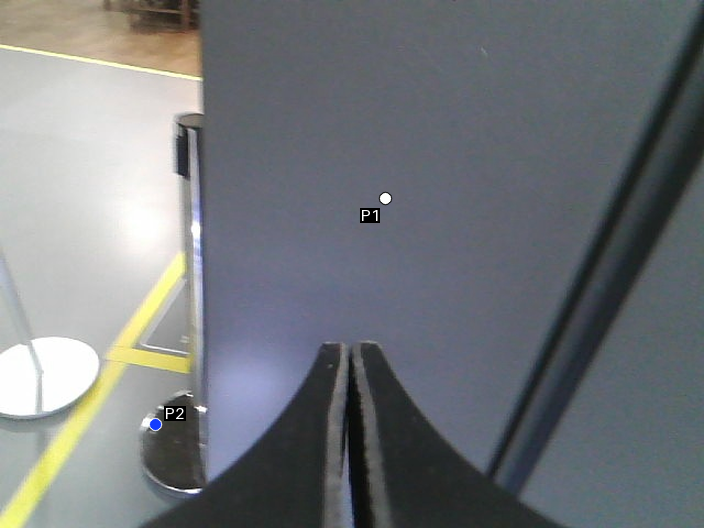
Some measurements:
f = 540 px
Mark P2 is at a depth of 1.39m.
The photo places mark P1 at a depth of 0.51m.
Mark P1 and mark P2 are 1.14m apart.
